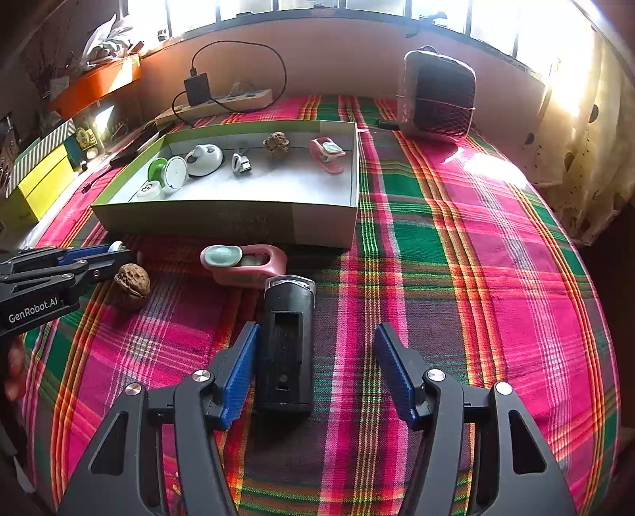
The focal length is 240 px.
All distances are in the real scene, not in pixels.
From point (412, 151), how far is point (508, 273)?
18.6 centimetres

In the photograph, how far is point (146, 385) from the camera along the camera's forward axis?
0.101m

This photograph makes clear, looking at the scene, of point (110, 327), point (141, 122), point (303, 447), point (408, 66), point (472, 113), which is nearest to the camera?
point (303, 447)

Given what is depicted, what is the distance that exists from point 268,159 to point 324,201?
93 millimetres

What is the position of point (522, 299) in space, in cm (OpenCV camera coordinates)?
(15.3, 2.4, 13.1)

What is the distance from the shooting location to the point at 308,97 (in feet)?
1.385

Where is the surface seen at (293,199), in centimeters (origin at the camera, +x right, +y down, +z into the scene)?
(-1.8, -5.4, 19.2)

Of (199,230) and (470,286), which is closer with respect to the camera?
(470,286)

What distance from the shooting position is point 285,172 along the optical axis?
21.7 cm

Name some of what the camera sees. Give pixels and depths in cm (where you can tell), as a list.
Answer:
- mesh-fronted heater [437, 93]
- pink clip-like case [242, 262]: 13.0 cm
- walnut [131, 286]: 11.9 cm
- box [238, 216]: 14.7 cm

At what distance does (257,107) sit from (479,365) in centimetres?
47.9

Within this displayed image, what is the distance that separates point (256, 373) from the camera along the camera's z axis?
0.316 feet

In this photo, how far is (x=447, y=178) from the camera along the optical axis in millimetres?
222

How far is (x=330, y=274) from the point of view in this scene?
5.81 inches

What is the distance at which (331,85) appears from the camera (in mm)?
427

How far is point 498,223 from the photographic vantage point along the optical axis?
17.9 centimetres

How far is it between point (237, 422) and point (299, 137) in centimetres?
25.5

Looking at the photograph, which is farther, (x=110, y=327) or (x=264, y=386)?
(x=110, y=327)
